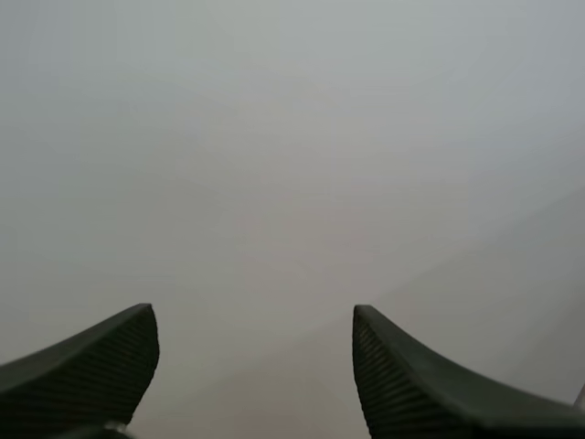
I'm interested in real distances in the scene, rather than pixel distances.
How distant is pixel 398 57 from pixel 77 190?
32.8 centimetres

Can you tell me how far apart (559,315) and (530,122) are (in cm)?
25.4

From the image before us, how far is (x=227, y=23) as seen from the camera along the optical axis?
28.8 cm

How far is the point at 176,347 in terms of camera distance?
0.449 m

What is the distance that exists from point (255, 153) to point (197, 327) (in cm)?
23.2

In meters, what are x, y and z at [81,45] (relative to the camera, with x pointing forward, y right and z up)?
(0.292, -0.177, 0.148)

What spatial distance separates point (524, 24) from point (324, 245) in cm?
26.4

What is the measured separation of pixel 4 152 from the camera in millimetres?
330

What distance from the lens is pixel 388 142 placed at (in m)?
0.334

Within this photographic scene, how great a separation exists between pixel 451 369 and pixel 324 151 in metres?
0.282

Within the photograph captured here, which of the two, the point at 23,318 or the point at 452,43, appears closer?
the point at 452,43

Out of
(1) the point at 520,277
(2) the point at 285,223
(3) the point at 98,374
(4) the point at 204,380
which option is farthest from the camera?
(4) the point at 204,380

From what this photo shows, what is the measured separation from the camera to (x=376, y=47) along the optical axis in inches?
11.74

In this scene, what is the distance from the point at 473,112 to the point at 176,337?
413 millimetres

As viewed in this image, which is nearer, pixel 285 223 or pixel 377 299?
pixel 285 223

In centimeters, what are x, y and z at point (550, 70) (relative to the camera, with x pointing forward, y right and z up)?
(30.9, 22.6, 13.5)

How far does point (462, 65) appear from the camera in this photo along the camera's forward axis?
0.306 meters

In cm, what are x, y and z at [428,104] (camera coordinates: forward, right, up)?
(32.0, 12.1, 10.8)

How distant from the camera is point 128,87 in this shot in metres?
0.307

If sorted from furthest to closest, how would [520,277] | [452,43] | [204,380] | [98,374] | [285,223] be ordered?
[204,380] → [520,277] → [285,223] → [452,43] → [98,374]

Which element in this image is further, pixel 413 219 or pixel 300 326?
pixel 300 326

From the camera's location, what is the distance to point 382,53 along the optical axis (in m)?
0.301

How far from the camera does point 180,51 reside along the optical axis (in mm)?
296
